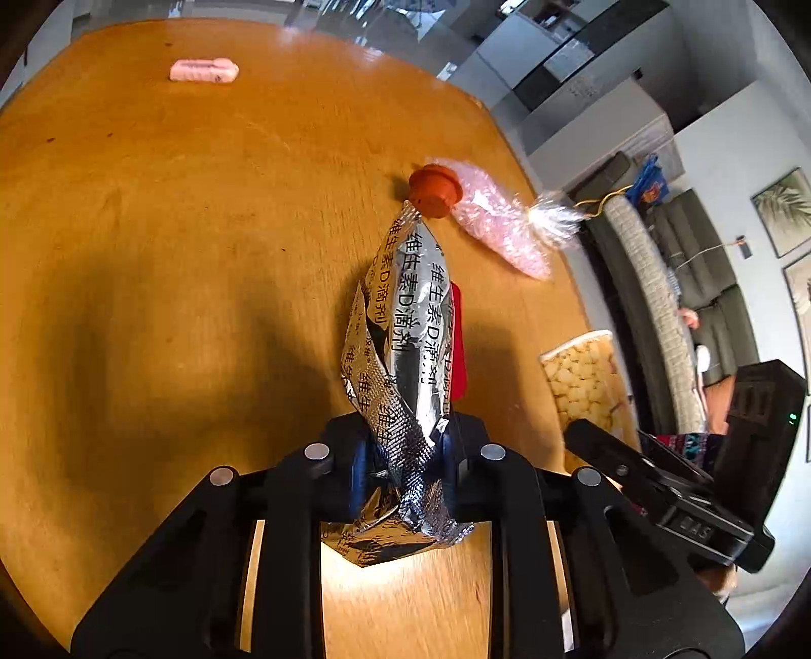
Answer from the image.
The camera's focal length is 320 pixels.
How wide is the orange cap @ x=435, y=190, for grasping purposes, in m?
roughly 0.044 metres
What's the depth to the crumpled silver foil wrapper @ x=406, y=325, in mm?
Roughly 93 millimetres.
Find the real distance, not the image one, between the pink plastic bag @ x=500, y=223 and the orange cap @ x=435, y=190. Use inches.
2.8 inches
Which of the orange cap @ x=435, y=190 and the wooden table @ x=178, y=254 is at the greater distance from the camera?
The orange cap.
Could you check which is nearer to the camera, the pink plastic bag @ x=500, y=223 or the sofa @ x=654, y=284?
The pink plastic bag is closest.
